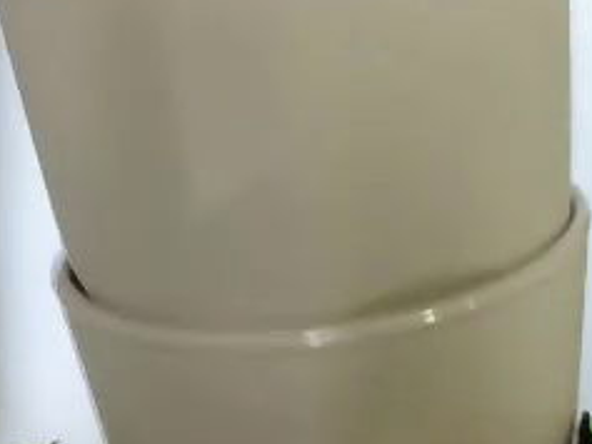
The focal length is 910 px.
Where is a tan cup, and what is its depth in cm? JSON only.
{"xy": [298, 138], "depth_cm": 9.6}
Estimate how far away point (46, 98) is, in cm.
11.0
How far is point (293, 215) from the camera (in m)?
0.10
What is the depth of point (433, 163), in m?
0.10
